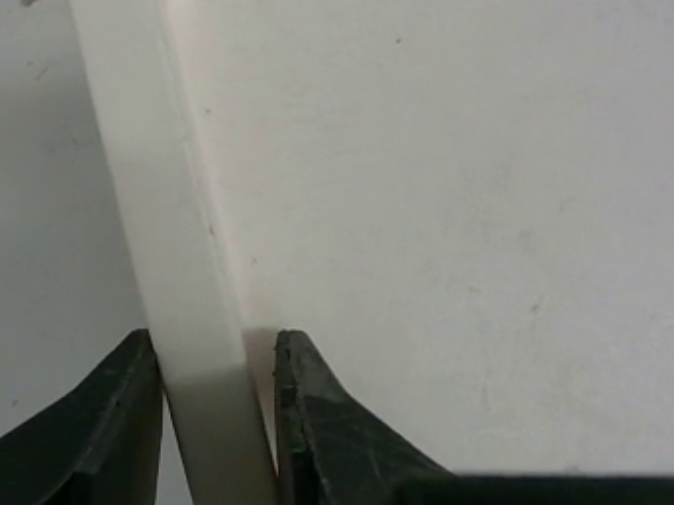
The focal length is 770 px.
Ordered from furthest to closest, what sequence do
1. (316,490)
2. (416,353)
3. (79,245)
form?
(79,245), (416,353), (316,490)

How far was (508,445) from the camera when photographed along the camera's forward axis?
0.508 ft

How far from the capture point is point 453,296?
0.510ft

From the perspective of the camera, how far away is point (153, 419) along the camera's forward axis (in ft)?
0.409

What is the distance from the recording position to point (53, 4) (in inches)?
15.58

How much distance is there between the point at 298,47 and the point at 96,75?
45mm

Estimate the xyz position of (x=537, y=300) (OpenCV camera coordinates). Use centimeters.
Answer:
(3.9, 1.0, 15.7)

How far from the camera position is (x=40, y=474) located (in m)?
0.075

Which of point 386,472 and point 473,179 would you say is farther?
point 473,179

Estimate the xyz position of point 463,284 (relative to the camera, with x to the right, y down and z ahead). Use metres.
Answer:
(0.025, 0.006, 0.156)

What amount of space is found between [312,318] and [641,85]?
0.082 m

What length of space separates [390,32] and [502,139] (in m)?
0.031

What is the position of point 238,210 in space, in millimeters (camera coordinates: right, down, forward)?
(-20, -8, 153)

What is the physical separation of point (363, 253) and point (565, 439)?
0.054 m

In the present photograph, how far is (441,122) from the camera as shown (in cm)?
15.8

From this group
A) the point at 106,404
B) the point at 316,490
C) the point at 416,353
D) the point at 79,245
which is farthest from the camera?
the point at 79,245

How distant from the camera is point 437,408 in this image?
154 mm

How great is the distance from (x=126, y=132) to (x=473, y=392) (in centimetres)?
8.3

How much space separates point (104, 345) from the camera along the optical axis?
0.376 meters

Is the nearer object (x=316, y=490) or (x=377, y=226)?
(x=316, y=490)

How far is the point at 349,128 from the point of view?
0.156 metres

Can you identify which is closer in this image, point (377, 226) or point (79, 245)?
point (377, 226)

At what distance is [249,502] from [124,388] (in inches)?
1.30
